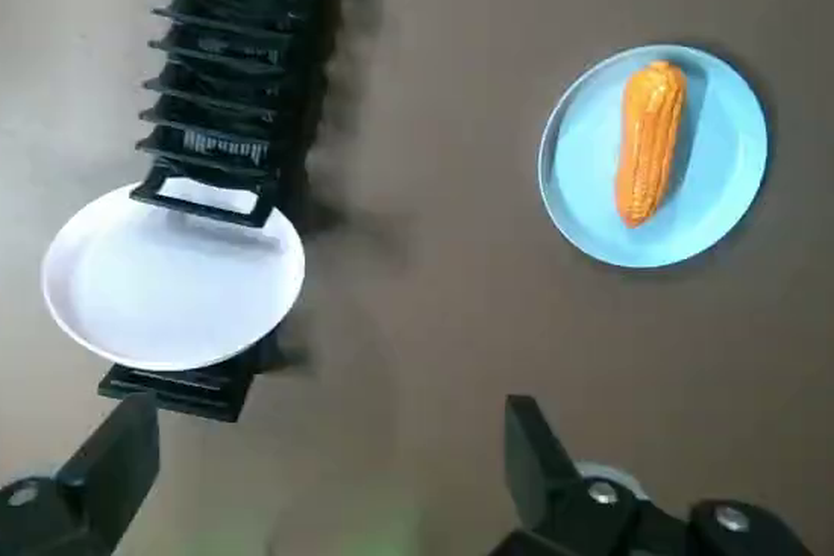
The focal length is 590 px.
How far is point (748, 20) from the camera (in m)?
0.47
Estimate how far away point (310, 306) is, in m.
0.54
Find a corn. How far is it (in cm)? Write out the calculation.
Position in the image: (649, 140)
Edges: (629, 228), (661, 61)
Size in the image = sqrt((661 - 629)**2 + (228 - 61)**2) = 170 px
Physical size ~ 13.5 cm
Distance from the camera = focal length * physical size / size in the image = 590 * 13.5 / 170 = 46.9 cm
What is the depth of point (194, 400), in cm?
48.8
